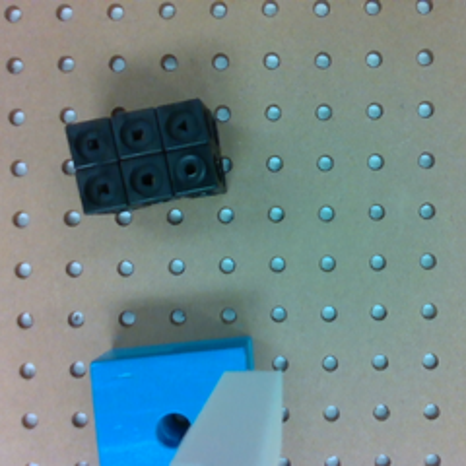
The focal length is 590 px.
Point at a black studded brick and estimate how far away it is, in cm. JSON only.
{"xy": [144, 158], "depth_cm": 26.6}
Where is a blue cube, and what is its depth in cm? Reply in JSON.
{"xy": [146, 402], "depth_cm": 27.4}
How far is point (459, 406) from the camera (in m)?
0.30
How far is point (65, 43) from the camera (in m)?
0.29
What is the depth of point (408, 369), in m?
0.30
